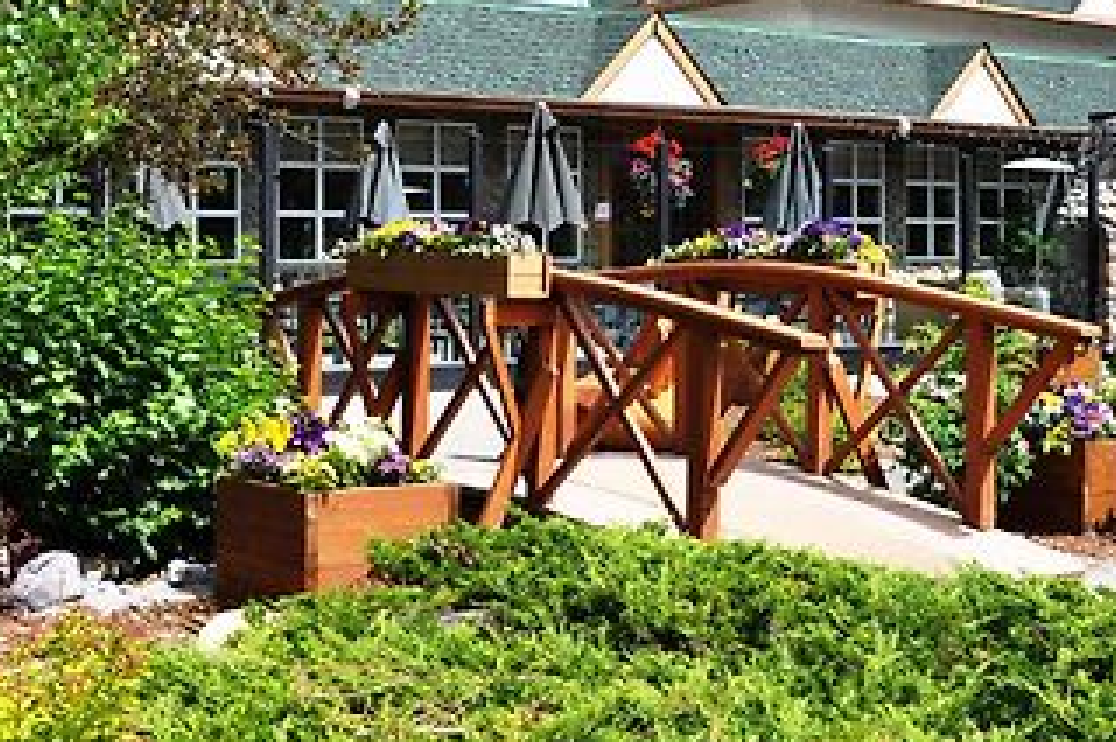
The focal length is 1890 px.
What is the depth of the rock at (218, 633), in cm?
648.4
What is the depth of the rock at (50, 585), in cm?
768.0
